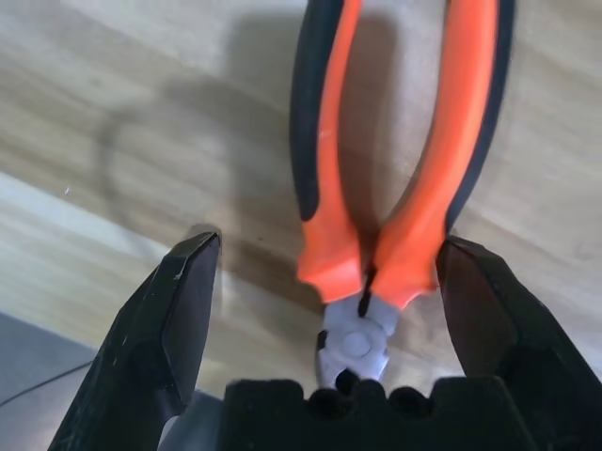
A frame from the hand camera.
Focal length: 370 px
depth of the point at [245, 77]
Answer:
Maybe 10.7 centimeters.
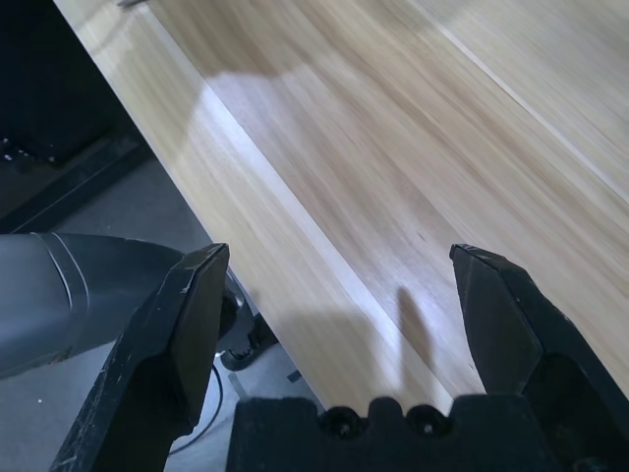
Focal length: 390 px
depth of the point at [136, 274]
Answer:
Maybe 33.3 centimeters.
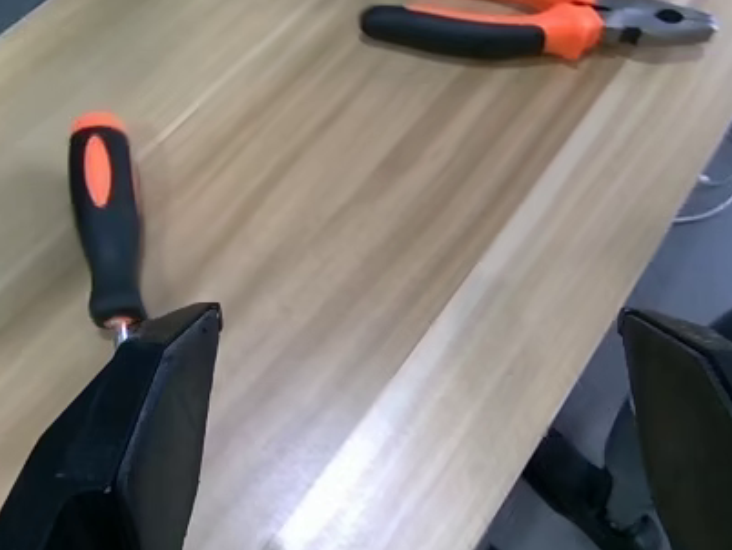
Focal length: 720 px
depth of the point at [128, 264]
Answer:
Maybe 25.4 centimeters.
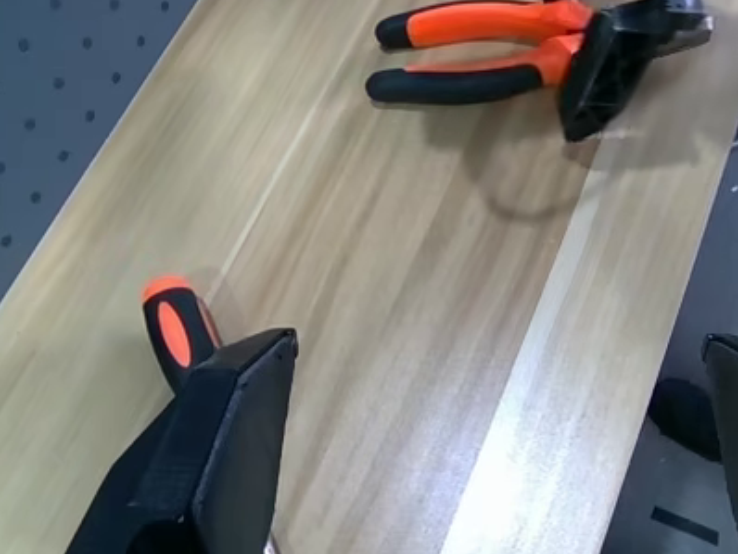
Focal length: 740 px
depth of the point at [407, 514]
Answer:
Maybe 26.9 centimeters.
